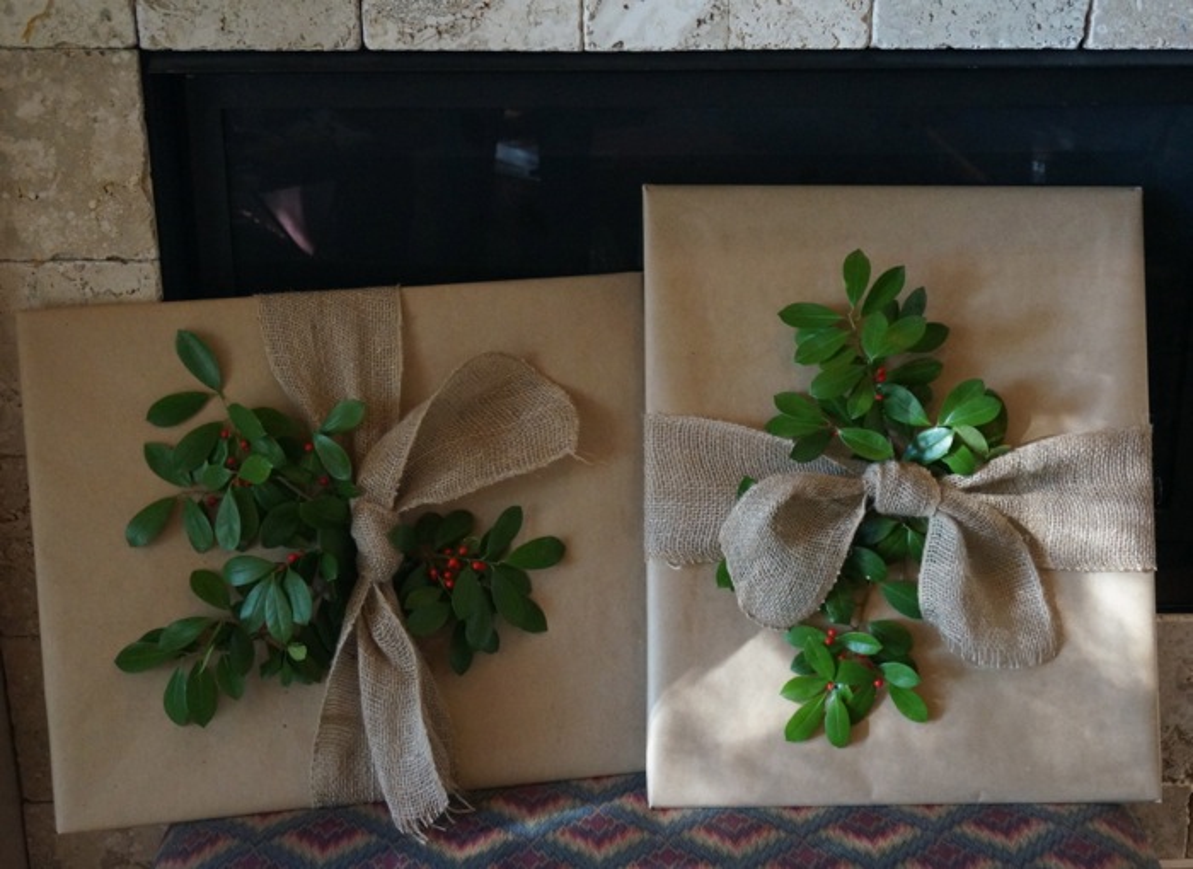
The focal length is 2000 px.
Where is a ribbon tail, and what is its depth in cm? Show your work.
Pixel: (382, 723)
Edge pixels: (367, 585), (399, 830)
Size in the image = √((399 − 367)² + (830 − 585)²) = 247 px
True size ≈ 17.6 cm
Depth = focal length × true size ÷ size in the image = 2000 × 17.6 ÷ 247 = 142.5 cm
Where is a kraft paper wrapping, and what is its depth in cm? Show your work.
Pixel: (275, 725)
Edge pixels: (40, 592), (638, 520)
Size in the image = √((638 − 40)² + (592 − 520)²) = 602 px
True size ≈ 43.8 cm
Depth = focal length × true size ÷ size in the image = 2000 × 43.8 ÷ 602 = 145.5 cm
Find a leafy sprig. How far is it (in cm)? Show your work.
Pixel: (873, 428)
Edge pixels: (846, 745), (890, 268)
Size in the image = √((890 − 846)² + (745 − 268)²) = 479 px
True size ≈ 34.0 cm
Depth = focal length × true size ÷ size in the image = 2000 × 34.0 ÷ 479 = 142.0 cm
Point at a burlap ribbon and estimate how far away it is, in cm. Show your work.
Pixel: (397, 479)
Edge pixels: (397, 295), (397, 827)
Size in the image = 827 − 295 = 532 px
True size ≈ 38.3 cm
Depth = focal length × true size ÷ size in the image = 2000 × 38.3 ÷ 532 = 144.0 cm
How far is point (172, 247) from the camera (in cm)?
149.0
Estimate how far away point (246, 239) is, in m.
1.512
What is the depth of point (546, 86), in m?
1.471
